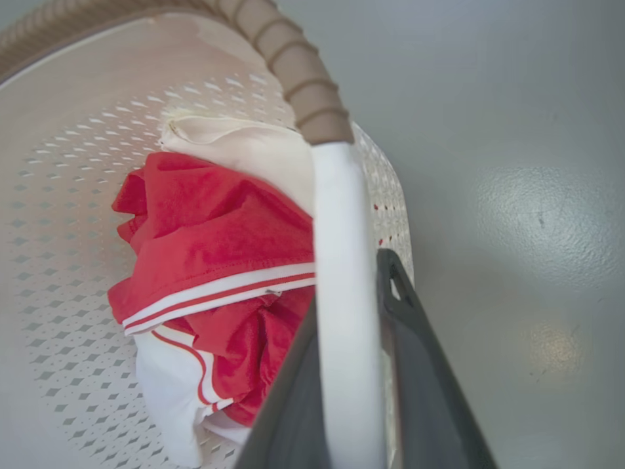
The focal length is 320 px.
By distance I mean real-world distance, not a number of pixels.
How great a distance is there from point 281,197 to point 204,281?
5.7cm

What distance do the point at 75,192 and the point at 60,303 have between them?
7.8 cm

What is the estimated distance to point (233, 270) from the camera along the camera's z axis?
15.8 cm

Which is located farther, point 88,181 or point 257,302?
point 88,181

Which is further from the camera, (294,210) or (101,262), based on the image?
(101,262)

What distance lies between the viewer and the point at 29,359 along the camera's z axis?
22.1cm

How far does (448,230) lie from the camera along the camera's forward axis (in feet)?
0.700

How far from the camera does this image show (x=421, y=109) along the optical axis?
213 millimetres

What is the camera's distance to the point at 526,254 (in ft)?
0.625

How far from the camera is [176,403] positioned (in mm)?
180

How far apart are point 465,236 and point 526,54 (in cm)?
12.1

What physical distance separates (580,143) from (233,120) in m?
0.203

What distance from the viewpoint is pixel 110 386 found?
23.0 centimetres

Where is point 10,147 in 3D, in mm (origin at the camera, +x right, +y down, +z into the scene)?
(-169, -49, 193)

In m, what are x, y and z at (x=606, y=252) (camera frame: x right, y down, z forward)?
(0.178, 0.011, 0.172)

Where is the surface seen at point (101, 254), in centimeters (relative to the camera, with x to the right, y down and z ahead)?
(-15.8, 1.5, 25.9)

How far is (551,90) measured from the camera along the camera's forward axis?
0.178 m

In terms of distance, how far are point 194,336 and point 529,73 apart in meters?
0.247

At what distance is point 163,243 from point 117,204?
0.103 meters

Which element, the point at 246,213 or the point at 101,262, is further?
the point at 101,262

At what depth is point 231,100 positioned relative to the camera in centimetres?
16.5
